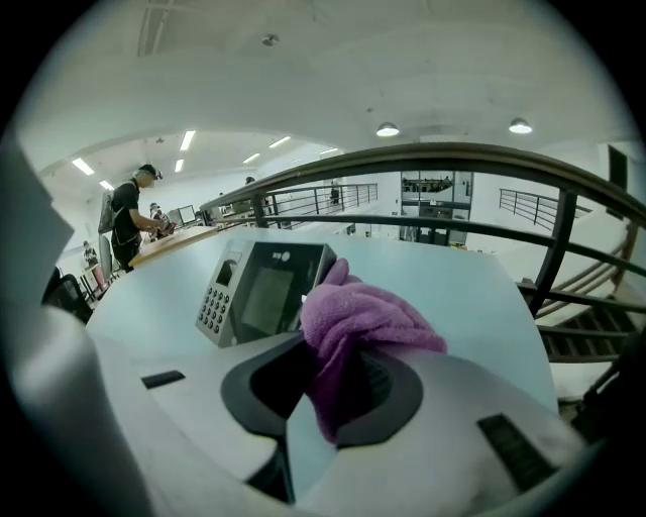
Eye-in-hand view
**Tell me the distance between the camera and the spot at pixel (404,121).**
332.9cm.

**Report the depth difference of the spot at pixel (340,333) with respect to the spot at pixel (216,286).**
-8.0cm.

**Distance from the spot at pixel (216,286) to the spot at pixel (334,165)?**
49.7cm.

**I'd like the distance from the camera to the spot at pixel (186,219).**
311.9cm.

